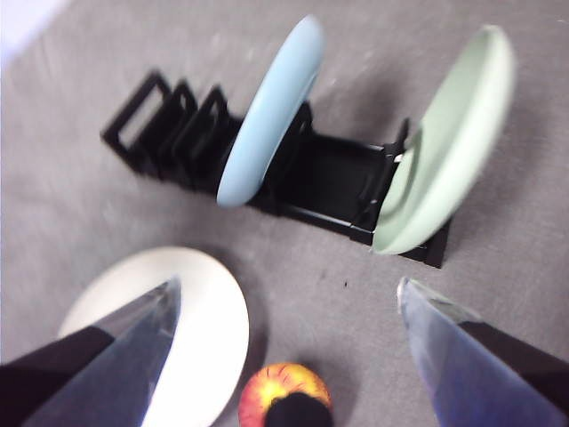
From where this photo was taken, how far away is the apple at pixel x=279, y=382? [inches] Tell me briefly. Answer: The depth of the apple at pixel x=279, y=382 is 12 in.
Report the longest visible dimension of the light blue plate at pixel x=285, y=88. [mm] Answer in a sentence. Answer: The estimate for the length of the light blue plate at pixel x=285, y=88 is 183 mm.
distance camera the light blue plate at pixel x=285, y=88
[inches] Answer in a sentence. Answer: Measured from the camera, the light blue plate at pixel x=285, y=88 is 12 in away.
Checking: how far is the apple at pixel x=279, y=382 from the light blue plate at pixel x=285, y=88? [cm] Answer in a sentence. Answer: The Euclidean distance from the apple at pixel x=279, y=382 to the light blue plate at pixel x=285, y=88 measures 23 cm.
